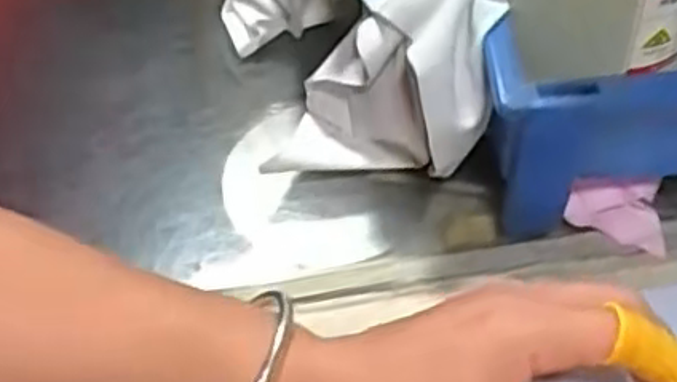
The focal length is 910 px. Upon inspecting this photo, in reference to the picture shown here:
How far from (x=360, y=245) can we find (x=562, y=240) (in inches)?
3.41

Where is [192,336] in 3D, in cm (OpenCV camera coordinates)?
(-4.5, 4.5, 29.1)

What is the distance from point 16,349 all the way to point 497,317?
14.9cm

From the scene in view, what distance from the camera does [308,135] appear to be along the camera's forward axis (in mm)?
422

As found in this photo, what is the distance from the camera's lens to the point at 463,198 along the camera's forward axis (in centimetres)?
41.9

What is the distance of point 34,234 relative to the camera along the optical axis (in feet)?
1.07

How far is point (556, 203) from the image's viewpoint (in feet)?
1.23

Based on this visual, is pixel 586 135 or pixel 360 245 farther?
pixel 360 245

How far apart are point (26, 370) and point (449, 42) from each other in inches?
7.25

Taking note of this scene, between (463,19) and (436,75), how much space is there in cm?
2.3

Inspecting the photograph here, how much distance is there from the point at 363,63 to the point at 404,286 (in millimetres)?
95

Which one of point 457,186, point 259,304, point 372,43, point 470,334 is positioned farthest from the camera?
point 457,186

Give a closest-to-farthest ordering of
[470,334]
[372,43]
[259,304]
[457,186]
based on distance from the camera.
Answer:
[470,334], [259,304], [372,43], [457,186]

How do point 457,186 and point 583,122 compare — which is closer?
point 583,122

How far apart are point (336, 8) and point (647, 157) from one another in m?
0.18

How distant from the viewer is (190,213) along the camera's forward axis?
39.8cm

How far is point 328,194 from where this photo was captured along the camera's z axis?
1.342ft

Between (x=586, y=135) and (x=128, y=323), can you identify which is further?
(x=586, y=135)

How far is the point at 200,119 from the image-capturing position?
43.6cm

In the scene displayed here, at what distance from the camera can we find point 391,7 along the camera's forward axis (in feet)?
1.21

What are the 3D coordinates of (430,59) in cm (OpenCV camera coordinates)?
(3.4, -4.9, 33.8)

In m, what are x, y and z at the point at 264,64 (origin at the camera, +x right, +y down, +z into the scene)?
(-0.037, -0.063, 0.452)

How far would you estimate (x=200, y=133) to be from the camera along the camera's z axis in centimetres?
42.9
